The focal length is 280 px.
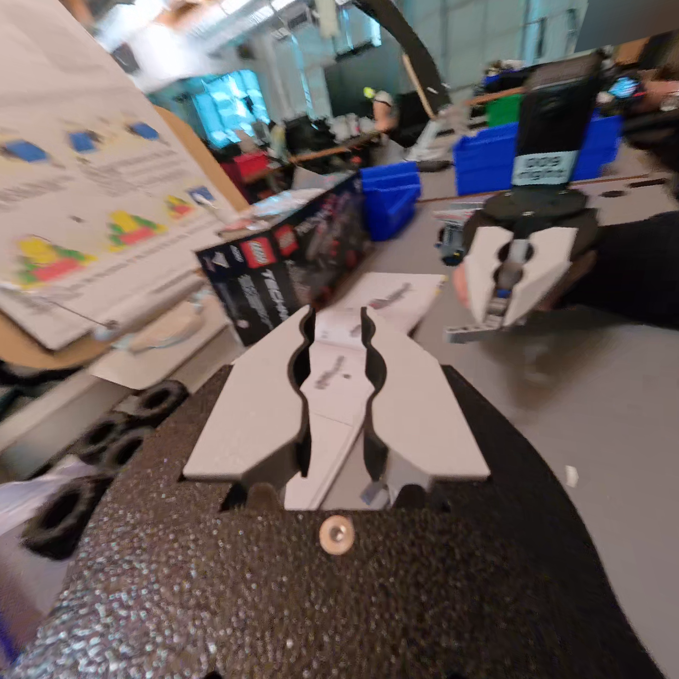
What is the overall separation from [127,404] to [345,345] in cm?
28.4

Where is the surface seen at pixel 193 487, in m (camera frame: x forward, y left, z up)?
(0.061, 0.031, -0.032)

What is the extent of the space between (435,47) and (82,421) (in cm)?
724.9

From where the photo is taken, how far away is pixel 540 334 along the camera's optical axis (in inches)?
11.35

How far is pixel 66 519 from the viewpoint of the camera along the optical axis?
219mm

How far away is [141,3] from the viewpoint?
11.953 ft

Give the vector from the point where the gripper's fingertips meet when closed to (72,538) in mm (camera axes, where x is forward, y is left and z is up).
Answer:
(65, 204, -166)

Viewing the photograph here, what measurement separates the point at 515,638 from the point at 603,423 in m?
0.239

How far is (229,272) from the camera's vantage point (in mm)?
336

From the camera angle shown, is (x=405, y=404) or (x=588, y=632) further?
(x=405, y=404)

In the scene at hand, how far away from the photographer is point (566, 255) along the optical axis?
0.190 metres

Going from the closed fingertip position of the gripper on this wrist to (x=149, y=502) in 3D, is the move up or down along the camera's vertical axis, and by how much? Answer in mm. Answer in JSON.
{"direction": "down", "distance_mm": 48}

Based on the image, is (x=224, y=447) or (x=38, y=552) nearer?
(x=224, y=447)

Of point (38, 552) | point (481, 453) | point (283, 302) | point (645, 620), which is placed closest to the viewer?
point (481, 453)

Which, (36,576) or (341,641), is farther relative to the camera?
(36,576)

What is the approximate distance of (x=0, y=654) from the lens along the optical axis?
0.588ft

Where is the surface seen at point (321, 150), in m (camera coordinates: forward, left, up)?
(3.060, 0.192, 2.027)

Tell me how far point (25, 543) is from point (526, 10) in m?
7.197

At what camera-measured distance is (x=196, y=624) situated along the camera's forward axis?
41mm

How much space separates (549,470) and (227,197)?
0.488m

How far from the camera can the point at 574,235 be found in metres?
0.200

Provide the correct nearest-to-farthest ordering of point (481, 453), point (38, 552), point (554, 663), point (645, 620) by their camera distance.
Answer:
point (554, 663) → point (481, 453) → point (645, 620) → point (38, 552)

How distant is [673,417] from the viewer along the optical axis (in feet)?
0.654

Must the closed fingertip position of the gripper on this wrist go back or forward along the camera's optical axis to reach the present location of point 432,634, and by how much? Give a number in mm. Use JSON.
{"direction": "back", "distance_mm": 113}

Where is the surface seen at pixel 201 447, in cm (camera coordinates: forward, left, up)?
(6.9, 3.3, -2.6)

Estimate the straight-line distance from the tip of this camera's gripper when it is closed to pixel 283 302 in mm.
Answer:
232

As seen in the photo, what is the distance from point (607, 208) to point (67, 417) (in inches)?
33.52
